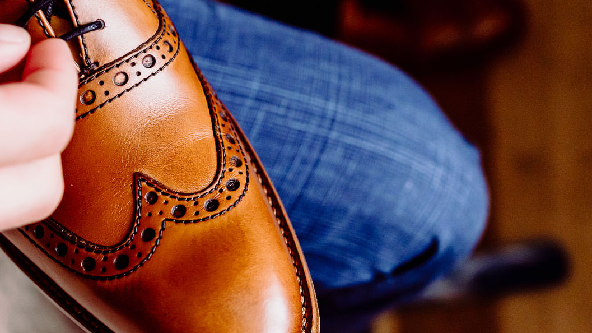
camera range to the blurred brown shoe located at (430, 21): 518 millimetres
